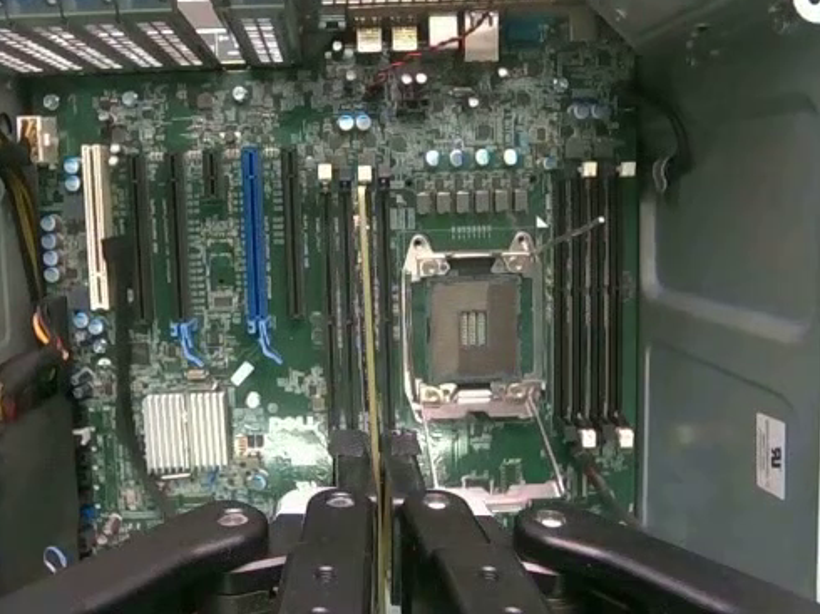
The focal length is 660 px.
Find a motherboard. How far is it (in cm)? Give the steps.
Pixel: (477, 327)
Edges: (69, 303), (636, 257)
Size in the image = √((636 − 69)² + (303 − 257)²) = 569 px
Real size ≈ 30.9 cm
Depth = focal length × real size ÷ size in the image = 660 × 30.9 ÷ 569 = 35.8 cm
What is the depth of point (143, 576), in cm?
8.5
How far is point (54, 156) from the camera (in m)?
0.34
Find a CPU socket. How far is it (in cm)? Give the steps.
Pixel: (462, 296)
Edges: (471, 250), (471, 412)
Size in the image = 412 − 250 = 162 px
Real size ≈ 8.7 cm
Depth = focal length × real size ÷ size in the image = 660 × 8.7 ÷ 162 = 35.4 cm
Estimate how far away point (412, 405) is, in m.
0.36
